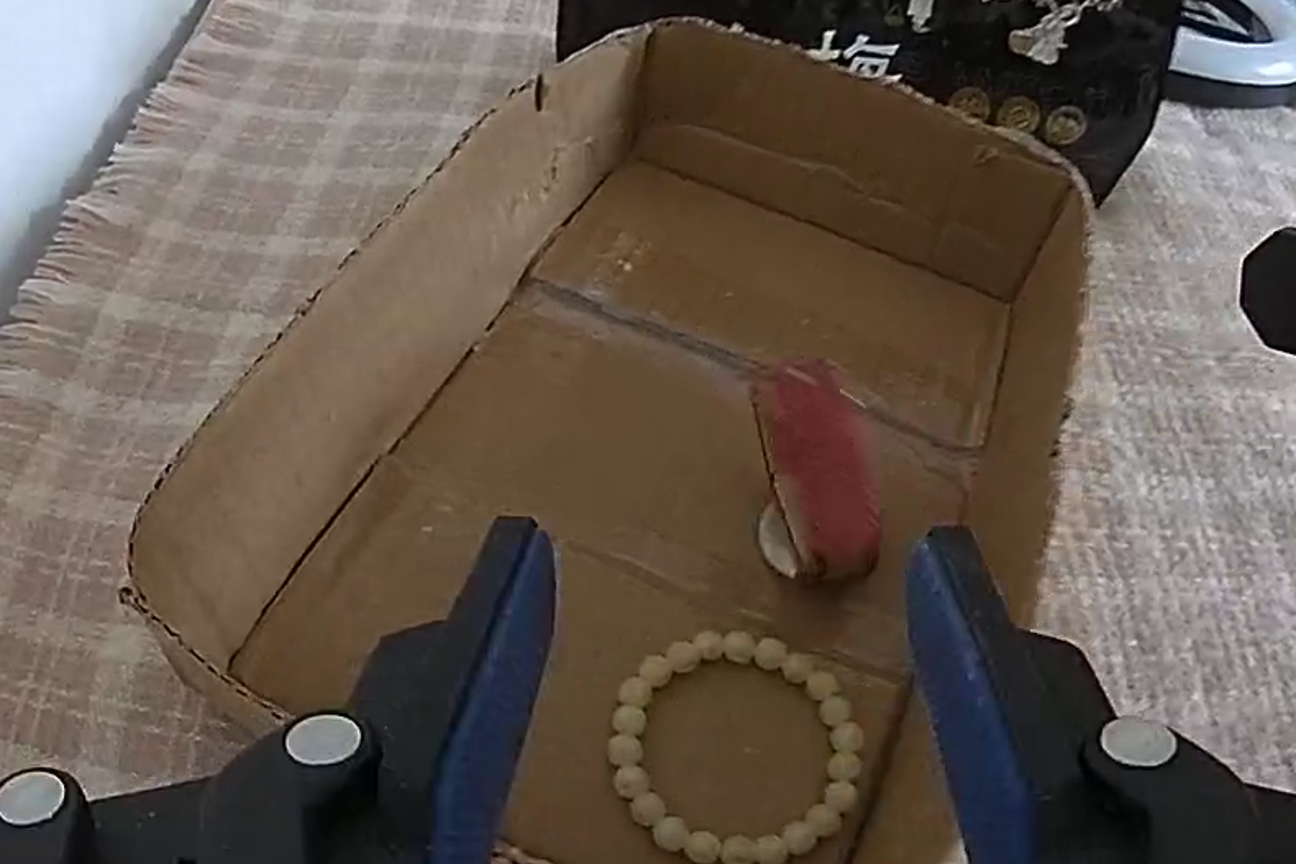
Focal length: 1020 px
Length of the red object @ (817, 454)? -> 2.3 inches.
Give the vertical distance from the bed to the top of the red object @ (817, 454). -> 1.5 inches.
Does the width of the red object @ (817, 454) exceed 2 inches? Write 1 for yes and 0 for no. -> 0
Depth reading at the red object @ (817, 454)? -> 10.1 inches.
